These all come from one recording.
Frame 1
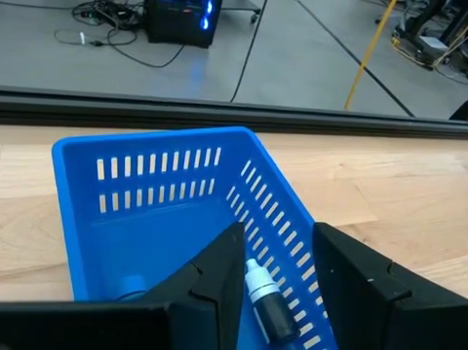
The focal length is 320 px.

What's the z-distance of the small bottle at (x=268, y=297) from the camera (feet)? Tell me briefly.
I'd estimate 0.6 feet.

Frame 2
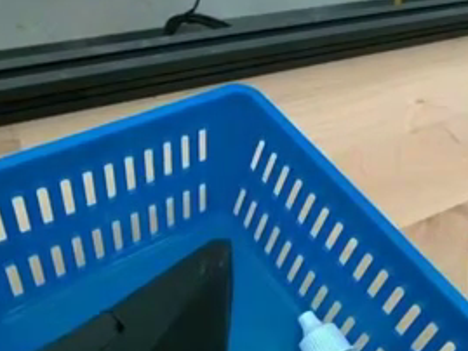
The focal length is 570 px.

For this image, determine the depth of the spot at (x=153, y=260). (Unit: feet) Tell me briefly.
0.7 feet or so.

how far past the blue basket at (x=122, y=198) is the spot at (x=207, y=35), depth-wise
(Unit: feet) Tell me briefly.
by 0.3 feet

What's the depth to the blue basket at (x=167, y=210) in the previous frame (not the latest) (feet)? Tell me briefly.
Roughly 0.7 feet.

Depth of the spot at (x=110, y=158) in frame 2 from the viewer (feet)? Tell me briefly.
0.6 feet or so.

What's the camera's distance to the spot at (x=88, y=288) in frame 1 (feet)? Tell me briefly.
Looks like 0.4 feet.

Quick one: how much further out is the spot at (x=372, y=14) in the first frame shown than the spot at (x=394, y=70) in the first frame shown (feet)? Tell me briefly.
Roughly 4.4 feet.

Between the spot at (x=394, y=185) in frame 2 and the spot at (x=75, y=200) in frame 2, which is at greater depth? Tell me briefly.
The spot at (x=394, y=185) in frame 2 sits farther back.

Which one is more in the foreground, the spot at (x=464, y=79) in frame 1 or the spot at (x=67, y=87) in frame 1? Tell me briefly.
It looks like the spot at (x=67, y=87) in frame 1 is nearer.

